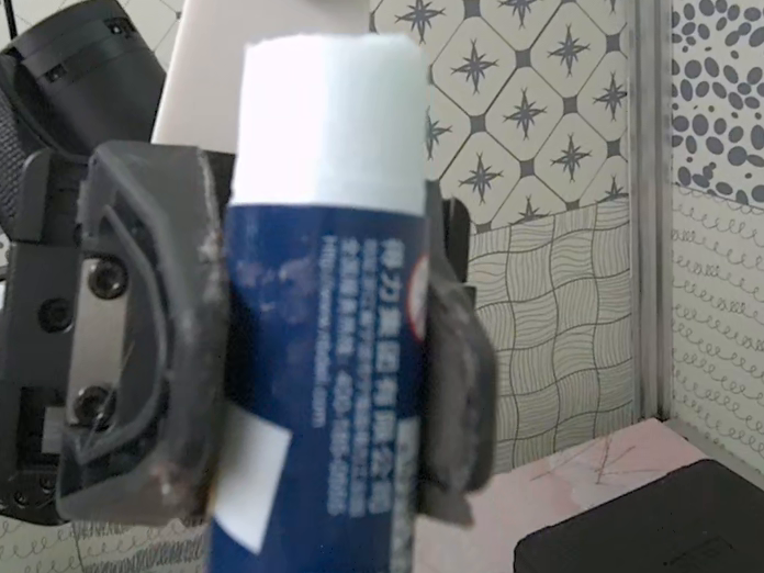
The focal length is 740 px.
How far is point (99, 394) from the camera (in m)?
0.14
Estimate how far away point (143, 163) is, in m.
0.13
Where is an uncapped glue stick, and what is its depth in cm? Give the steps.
Location: (329, 130)
Edge pixels: (222, 452), (416, 462)
Apparent size = sqrt((416 - 222)^2 + (462 - 452)^2) = 194 px
Physical size ≈ 2.2 cm
Depth = focal length * physical size / apparent size = 740 * 2.2 / 194 = 8.4 cm
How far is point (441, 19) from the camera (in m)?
0.74
